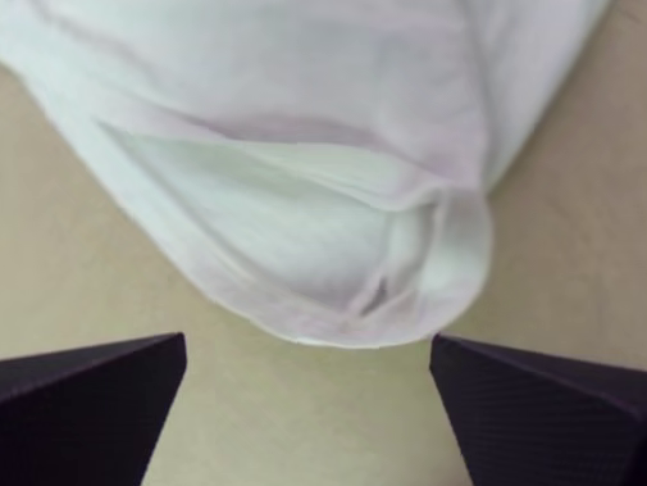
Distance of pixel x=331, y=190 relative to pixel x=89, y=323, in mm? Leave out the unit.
149
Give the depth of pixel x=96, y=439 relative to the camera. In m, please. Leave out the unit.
0.065
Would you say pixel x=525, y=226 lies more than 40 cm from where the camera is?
Nope.
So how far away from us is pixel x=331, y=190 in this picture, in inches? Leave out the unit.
8.0
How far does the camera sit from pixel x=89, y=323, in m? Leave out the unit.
0.216
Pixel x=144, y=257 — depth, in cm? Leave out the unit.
21.4
